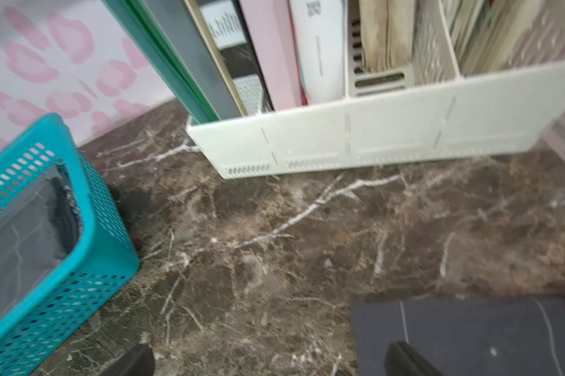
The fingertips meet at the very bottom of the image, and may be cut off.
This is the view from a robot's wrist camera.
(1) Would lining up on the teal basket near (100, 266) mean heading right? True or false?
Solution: False
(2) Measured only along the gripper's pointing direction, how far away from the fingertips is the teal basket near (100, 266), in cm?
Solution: 14.7 cm more.
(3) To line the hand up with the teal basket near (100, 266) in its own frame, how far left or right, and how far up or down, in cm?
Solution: It's 17.7 cm left and 6.9 cm down in the gripper's frame.
